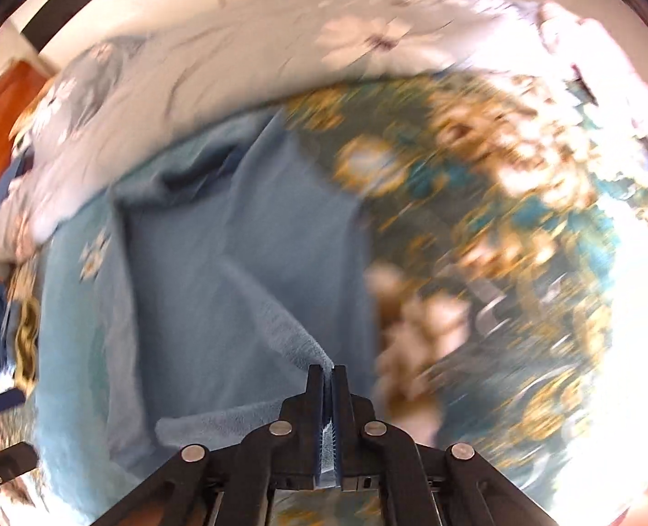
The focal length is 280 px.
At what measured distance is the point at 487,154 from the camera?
0.278 metres

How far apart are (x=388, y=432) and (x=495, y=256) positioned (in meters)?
0.224

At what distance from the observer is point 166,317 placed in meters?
0.275

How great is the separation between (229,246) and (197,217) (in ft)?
0.240

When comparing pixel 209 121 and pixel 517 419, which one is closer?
pixel 517 419

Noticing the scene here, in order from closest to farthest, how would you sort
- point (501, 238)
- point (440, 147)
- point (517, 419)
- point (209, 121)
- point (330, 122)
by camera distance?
point (517, 419), point (501, 238), point (440, 147), point (330, 122), point (209, 121)

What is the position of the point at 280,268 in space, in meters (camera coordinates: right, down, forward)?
(-0.041, 0.005, 0.268)

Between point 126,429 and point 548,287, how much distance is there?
48.6 cm

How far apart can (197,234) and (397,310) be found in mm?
240

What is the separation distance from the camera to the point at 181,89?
0.402 metres

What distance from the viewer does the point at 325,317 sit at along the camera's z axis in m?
0.240

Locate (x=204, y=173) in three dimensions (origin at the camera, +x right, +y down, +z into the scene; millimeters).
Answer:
(-164, -128, 352)

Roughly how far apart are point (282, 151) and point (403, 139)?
0.149 m

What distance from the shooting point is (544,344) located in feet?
0.621

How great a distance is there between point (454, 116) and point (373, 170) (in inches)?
6.03

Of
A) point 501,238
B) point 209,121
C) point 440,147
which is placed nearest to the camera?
point 501,238

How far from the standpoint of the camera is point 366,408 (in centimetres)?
8.7

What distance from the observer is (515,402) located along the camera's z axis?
0.177 meters

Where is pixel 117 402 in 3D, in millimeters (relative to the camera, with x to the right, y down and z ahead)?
(-256, 160, 241)

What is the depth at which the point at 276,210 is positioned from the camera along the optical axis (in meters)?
0.298

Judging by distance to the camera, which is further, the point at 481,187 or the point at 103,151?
the point at 103,151

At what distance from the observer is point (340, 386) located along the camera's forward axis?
0.101 meters
